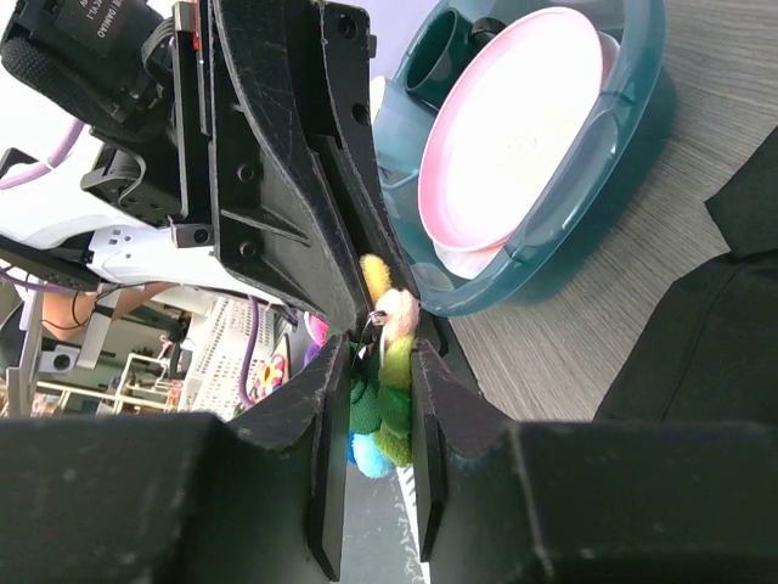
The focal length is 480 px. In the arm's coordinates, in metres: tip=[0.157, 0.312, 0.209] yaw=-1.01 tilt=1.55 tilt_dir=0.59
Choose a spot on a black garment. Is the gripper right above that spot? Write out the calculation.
Black garment: pixel (700, 364)
Spot straight below the gripper: (381, 348)
Offset right in the image ≈ 0.020 m
Offset up in the image ≈ 0.044 m, after correcting for the viewing angle (in raw pixels, the point is below the landing spot)
Image right, in the arm's axes = (cos(yaw), sin(yaw)) = (cos(-1.01), sin(-1.01)) = (0.532, -0.847)
Image up, in the arm's axes = (-sin(yaw), cos(yaw)) = (0.847, 0.532)
Move = offset right * image right + offset up * image up = 0.020 * (0.532, -0.847) + 0.044 * (0.847, 0.532) = (0.048, 0.006) m
Target = tip + move = (0.157, 0.312) + (0.048, 0.006) = (0.205, 0.318) m
Length of the move = sqrt(0.048^2 + 0.006^2) = 0.048 m
Lined up (within 0.02 m)? 0.048 >= 0.02, so no
